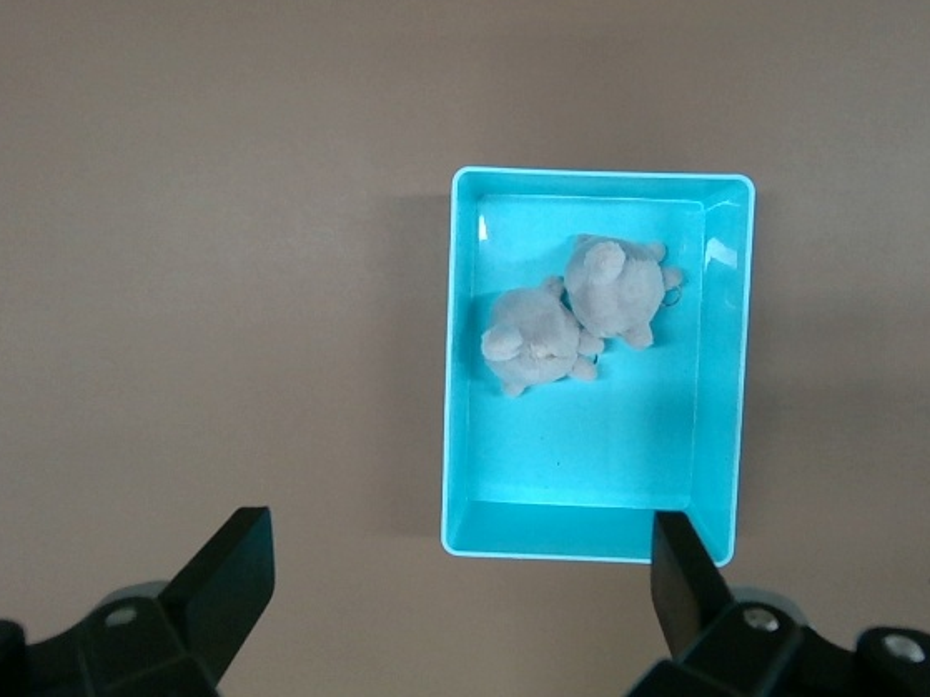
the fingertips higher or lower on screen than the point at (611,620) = higher
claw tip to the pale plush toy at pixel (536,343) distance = 0.392 m
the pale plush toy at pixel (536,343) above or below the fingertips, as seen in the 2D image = above
